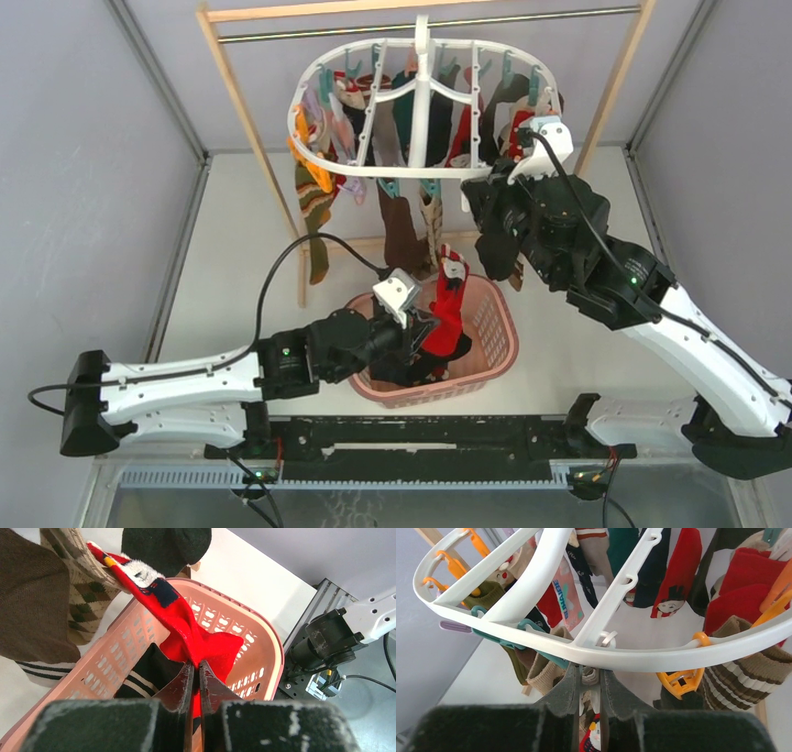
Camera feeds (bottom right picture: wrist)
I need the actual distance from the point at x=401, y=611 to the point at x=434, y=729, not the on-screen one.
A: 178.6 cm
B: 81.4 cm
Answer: B
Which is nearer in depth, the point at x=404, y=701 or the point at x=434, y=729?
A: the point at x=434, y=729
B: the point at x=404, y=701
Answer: A
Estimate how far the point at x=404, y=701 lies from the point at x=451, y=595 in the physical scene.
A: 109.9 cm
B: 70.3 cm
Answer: B
